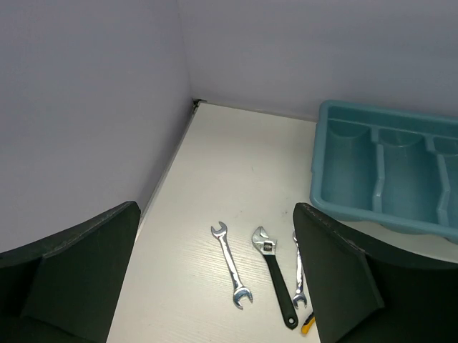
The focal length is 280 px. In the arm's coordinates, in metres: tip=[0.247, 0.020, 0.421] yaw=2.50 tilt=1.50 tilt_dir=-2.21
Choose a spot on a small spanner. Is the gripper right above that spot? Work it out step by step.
Small spanner: pixel (240, 291)
Going straight down, the gripper lands at: (231, 321)
Error right in the picture ≈ 0.018 m
Error up in the picture ≈ 0.051 m
Picture right, in the arm's axes = (cos(yaw), sin(yaw)) = (cos(2.50), sin(2.50)) = (-0.801, 0.598)
Picture up, in the arm's axes = (-sin(yaw), cos(yaw)) = (-0.598, -0.801)
Move = error right × picture right + error up × picture up = 0.018 × (-0.801, 0.598) + 0.051 × (-0.598, -0.801) = (-0.045, -0.030) m
New position = tip + move = (0.247, 0.020) + (-0.045, -0.030) = (0.202, -0.010) m
Distance to move = √((-0.045)² + (-0.030)²) = 0.054 m
Lined up (within 0.02 m)? 0.054 ≥ 0.02, so no
